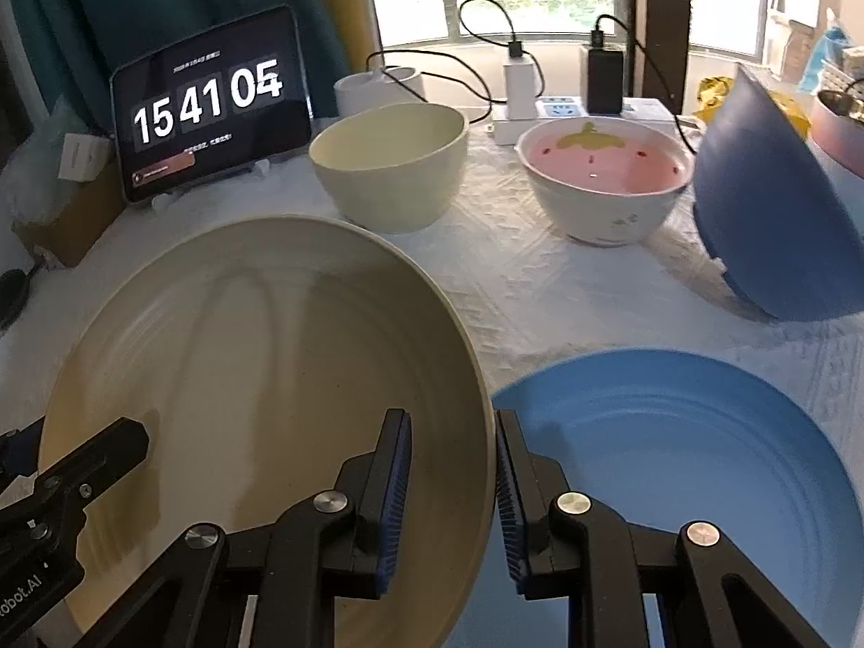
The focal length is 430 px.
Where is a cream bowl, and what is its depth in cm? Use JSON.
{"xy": [355, 158], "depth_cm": 33.3}
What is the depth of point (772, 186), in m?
0.144
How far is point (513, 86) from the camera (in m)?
0.354
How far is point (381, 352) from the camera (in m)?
0.148
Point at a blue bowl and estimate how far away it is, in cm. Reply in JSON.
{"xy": [770, 215], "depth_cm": 15.1}
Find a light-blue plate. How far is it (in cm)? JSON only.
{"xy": [673, 438], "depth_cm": 16.2}
